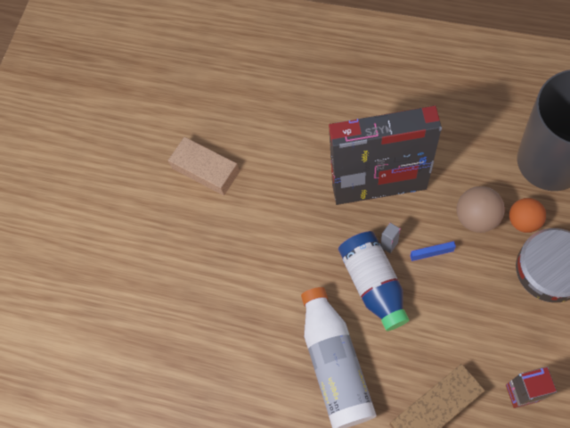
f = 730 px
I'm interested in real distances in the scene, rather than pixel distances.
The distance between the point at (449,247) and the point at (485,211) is 6.2cm.
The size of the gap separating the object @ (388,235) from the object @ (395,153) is 5.4cm.
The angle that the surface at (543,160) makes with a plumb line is 3°.
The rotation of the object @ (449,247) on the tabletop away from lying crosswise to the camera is 12°.
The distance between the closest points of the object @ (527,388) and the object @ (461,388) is 2.9cm.
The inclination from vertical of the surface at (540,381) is 90°.
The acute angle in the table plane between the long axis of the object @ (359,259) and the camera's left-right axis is 67°.
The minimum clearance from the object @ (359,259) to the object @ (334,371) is 3.1cm.
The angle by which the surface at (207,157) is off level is 0°.
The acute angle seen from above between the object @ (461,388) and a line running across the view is 37°.
